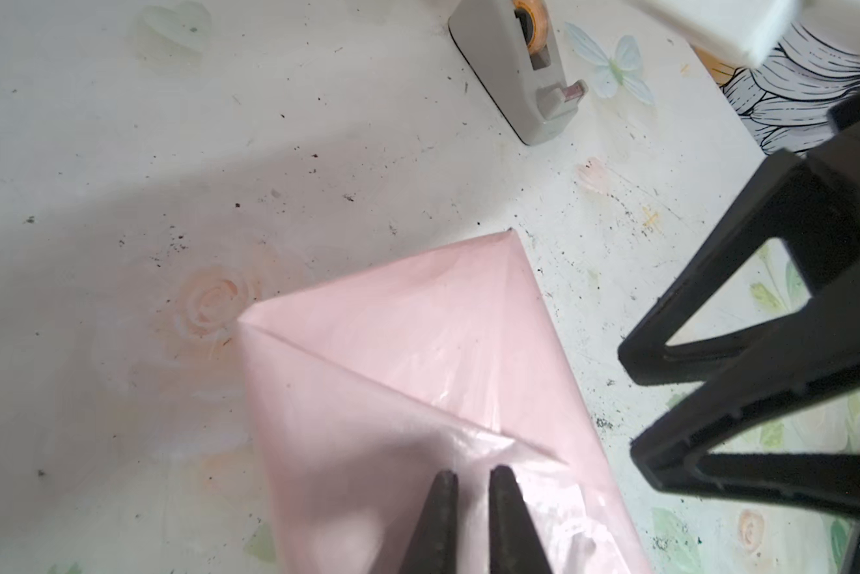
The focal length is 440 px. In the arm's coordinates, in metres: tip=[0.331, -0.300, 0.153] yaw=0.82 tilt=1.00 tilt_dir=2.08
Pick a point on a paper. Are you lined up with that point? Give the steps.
Paper: at (374, 344)
Going straight down, the gripper lands at: (472, 499)
Gap right in the picture ≈ -0.023 m
Gap up in the picture ≈ 0.031 m
Picture right, in the arm's axes = (cos(yaw), sin(yaw)) = (cos(0.82), sin(0.82)) = (0.682, 0.731)
Picture up, in the arm's axes = (-sin(yaw), cos(yaw)) = (-0.731, 0.682)
Move = gap right × picture right + gap up × picture up = -0.023 × (0.682, 0.731) + 0.031 × (-0.731, 0.682) = (-0.038, 0.004) m
Target = tip + move = (0.331, -0.300) + (-0.038, 0.004) = (0.293, -0.296) m
Distance to move = √((-0.038)² + 0.004²) = 0.038 m
Lined up (within 0.02 m)? 0.038 ≥ 0.02, so no
